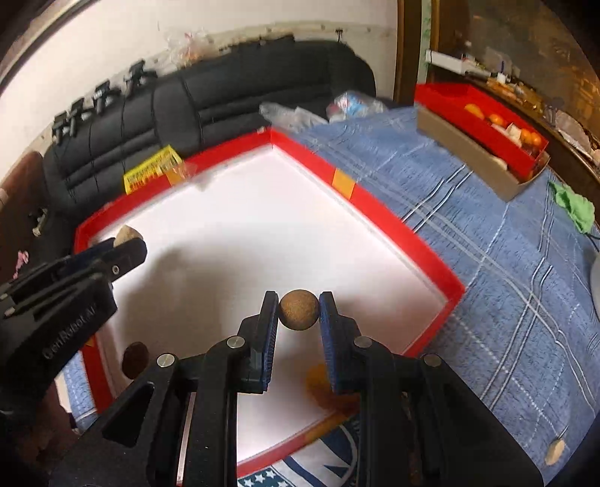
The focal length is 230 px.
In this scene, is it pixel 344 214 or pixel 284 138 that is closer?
pixel 344 214

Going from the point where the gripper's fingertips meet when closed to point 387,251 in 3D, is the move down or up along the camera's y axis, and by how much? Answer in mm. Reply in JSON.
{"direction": "up", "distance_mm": 31}

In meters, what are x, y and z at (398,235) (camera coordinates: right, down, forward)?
(0.079, -0.007, 0.167)

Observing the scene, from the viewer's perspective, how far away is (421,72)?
85.8 cm

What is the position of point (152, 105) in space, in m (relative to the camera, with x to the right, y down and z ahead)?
(-0.619, -0.598, 0.708)

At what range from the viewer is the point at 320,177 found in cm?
21.8

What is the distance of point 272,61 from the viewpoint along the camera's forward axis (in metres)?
0.780

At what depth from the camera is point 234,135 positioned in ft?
2.852

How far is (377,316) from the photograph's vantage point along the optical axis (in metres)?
0.146

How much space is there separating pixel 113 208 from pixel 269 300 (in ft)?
0.698

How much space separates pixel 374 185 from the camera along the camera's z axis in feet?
0.754

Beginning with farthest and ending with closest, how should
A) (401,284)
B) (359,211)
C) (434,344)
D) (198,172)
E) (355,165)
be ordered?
(355,165) > (198,172) > (359,211) > (401,284) > (434,344)

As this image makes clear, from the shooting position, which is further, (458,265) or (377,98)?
(377,98)

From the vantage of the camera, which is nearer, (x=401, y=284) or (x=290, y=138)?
(x=401, y=284)

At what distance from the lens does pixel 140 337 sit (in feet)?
0.447

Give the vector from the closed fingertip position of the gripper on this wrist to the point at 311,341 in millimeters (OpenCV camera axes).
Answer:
(8, 25, 8)

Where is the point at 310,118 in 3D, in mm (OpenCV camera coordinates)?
(48, -452, 739)

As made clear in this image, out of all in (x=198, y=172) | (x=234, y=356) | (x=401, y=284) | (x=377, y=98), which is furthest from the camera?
(x=377, y=98)

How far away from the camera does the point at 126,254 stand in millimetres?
113

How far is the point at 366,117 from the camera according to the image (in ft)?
1.079

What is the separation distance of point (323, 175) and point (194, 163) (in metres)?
0.138

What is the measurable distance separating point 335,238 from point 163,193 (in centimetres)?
18.9

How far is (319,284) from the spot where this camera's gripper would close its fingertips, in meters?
0.037

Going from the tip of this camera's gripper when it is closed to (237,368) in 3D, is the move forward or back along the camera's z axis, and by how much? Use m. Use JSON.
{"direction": "back", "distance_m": 0.062}

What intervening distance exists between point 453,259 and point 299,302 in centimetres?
14.8

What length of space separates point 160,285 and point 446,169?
0.347m

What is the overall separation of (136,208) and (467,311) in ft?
1.091
